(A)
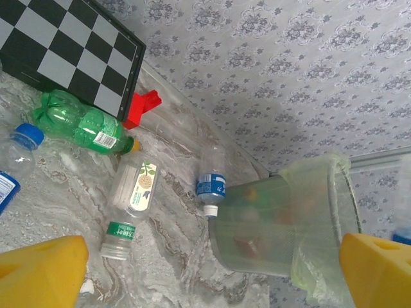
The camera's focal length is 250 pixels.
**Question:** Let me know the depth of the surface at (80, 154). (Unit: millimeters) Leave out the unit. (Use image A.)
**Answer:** 383

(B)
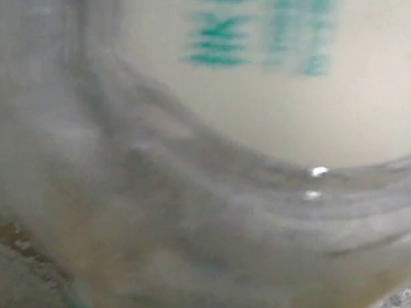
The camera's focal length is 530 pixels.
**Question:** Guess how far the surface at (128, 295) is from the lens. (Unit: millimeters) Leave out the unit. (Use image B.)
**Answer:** 64

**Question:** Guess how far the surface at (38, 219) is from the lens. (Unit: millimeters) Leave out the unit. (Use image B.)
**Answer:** 88

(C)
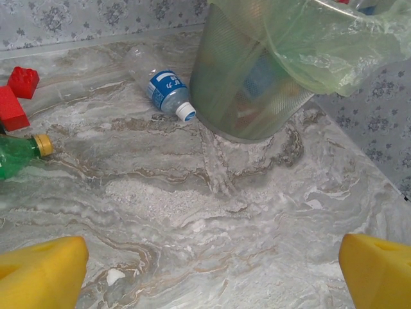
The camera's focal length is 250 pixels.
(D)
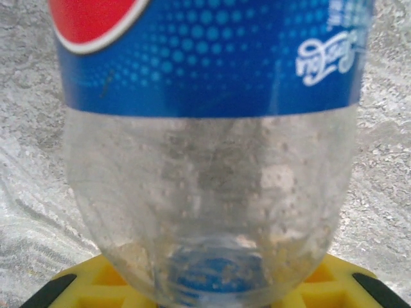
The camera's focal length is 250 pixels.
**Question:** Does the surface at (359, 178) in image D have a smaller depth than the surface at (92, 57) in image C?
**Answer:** yes

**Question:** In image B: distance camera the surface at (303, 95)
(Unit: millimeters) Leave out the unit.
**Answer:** 41

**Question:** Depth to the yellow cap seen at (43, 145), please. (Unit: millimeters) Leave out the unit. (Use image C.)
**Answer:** 345

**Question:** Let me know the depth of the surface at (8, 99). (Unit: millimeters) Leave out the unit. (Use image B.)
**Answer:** 86

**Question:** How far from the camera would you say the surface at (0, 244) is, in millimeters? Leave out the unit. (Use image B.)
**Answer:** 89

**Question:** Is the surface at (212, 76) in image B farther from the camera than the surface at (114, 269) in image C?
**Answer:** no

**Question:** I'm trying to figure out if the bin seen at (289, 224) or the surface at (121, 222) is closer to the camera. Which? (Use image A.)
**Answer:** surface at (121, 222)

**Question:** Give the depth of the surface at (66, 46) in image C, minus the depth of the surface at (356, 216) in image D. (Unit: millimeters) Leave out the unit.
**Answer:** 396

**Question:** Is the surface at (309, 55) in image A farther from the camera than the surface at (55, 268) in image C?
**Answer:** yes

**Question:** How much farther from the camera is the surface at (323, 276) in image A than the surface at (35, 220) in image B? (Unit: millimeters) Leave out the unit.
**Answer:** 337

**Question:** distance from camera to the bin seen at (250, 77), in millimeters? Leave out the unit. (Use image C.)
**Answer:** 357

